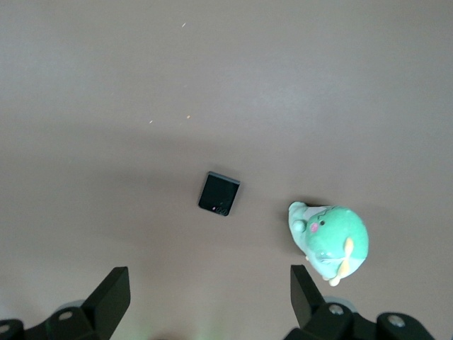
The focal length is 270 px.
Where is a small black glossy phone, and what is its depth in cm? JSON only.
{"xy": [221, 188], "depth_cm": 59.5}
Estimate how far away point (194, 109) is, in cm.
57.4
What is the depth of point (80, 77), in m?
0.57
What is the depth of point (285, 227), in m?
0.62
